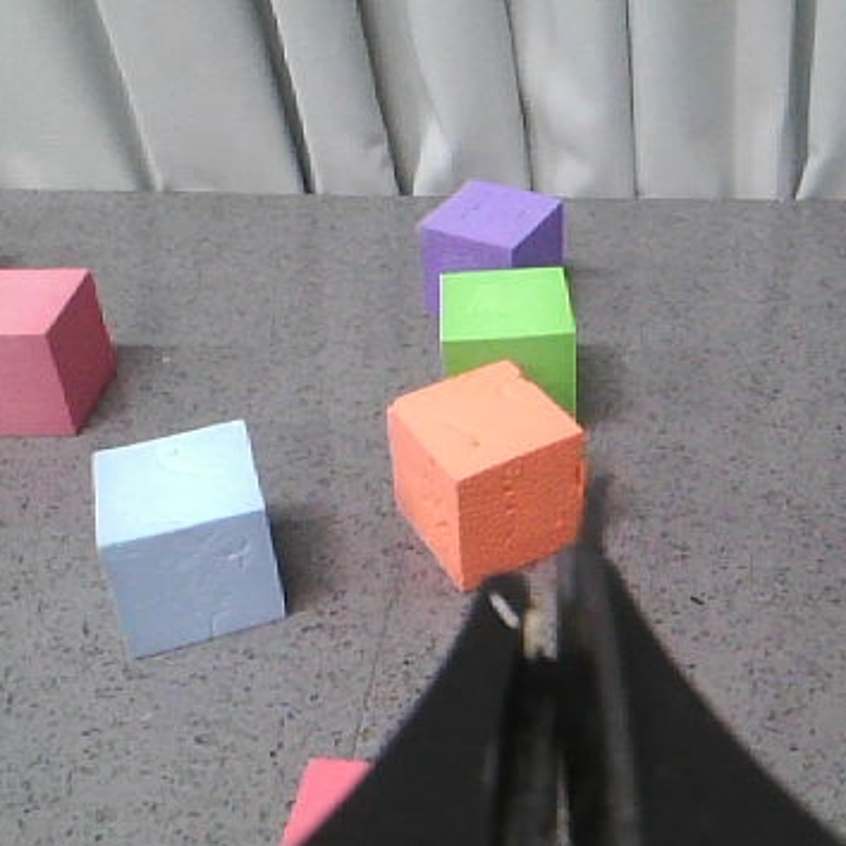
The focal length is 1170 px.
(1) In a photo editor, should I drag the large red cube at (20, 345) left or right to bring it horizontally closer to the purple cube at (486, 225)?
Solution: Right
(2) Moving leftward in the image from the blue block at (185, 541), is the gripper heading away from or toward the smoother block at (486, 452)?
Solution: Away from
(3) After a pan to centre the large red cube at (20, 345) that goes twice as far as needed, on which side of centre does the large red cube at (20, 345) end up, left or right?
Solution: Right
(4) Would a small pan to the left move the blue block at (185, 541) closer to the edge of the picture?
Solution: No
